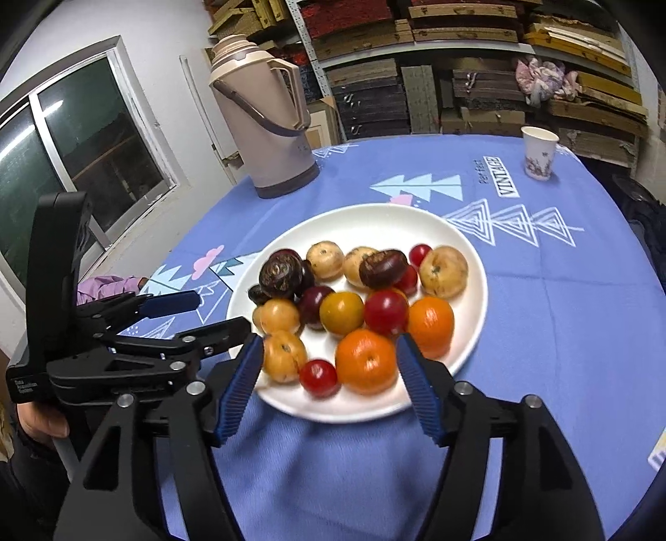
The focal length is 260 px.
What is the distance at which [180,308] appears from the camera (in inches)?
7.97

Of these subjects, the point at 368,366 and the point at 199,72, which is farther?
the point at 199,72

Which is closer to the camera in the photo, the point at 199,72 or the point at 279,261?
the point at 279,261

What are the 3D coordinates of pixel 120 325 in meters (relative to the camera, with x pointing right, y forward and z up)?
(-0.155, 0.140, -0.038)

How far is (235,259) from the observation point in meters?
0.400

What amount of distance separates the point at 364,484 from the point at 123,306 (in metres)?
0.221

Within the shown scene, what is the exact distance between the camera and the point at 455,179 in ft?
1.248

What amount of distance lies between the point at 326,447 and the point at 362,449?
0.029m

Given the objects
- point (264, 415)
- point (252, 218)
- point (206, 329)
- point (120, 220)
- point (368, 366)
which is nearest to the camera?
point (206, 329)

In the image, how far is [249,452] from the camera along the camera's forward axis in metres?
0.176

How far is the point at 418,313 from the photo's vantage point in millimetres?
174

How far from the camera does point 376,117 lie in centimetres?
120.8

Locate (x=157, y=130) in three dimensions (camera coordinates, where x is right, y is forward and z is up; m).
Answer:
(-0.970, 1.033, 0.812)

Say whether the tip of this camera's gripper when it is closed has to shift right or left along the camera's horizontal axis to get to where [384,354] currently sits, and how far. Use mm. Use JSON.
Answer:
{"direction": "right", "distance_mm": 37}

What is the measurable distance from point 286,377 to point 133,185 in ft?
4.980

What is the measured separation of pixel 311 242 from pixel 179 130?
1.414 meters

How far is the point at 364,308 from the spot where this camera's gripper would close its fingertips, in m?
0.061

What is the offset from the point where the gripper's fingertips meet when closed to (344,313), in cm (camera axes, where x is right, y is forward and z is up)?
(1.1, 6.4, 0.6)

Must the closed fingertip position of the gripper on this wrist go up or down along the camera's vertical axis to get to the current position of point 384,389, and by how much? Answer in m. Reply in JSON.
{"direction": "down", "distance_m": 0.052}

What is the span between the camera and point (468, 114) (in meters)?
0.963

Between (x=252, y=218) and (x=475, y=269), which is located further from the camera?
(x=252, y=218)

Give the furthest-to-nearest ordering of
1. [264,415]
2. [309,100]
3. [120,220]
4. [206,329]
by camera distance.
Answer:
[309,100] → [120,220] → [264,415] → [206,329]

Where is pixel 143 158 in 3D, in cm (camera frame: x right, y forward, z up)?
(-108.0, 108.2, 67.5)

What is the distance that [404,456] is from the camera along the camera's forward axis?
0.145 m

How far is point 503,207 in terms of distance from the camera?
295 millimetres

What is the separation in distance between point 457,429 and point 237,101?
1.763 ft

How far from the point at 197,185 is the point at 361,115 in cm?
104.5
